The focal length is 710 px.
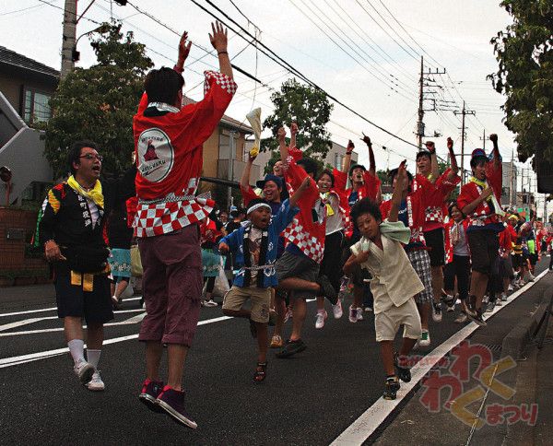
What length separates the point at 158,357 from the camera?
407 cm

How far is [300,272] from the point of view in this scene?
277 inches

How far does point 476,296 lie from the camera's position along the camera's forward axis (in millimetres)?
8711

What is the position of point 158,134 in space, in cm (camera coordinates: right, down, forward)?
(-67, -50, 404)

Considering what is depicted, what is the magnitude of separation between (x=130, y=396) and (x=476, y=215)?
547 centimetres

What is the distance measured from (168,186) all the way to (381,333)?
6.58ft

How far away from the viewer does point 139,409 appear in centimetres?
436

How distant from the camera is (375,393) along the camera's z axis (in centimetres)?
509

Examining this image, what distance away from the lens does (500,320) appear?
32.7 ft

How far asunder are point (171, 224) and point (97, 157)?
1.23 metres

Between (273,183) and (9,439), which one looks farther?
(273,183)

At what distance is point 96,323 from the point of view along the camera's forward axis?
4.81 m

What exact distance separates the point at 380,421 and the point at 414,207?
401 cm

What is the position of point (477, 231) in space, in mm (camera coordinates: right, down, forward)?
(2502, 109, 8773)

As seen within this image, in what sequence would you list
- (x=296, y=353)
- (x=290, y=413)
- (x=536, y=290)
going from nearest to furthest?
(x=290, y=413) < (x=296, y=353) < (x=536, y=290)

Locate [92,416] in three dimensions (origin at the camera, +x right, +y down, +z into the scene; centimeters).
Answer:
(-108, 113, 415)

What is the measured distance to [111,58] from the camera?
18.0 m

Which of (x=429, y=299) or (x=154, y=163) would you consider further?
(x=429, y=299)

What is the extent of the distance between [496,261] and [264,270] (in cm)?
439

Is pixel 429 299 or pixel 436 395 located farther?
pixel 429 299

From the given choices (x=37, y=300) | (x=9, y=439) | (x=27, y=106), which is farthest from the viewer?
(x=27, y=106)

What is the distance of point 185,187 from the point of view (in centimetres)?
405

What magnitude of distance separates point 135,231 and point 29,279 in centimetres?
1150
